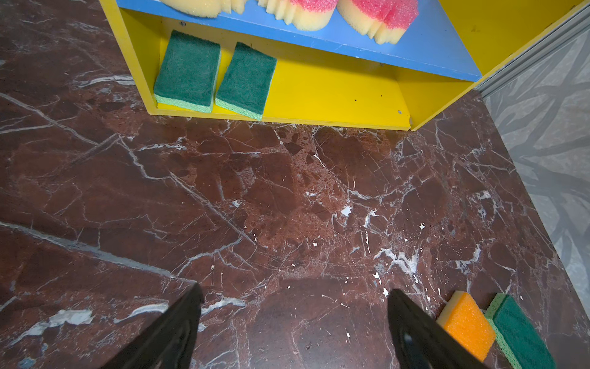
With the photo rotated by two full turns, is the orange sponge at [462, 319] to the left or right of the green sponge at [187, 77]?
Right.

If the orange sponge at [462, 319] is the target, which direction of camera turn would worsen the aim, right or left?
Left.

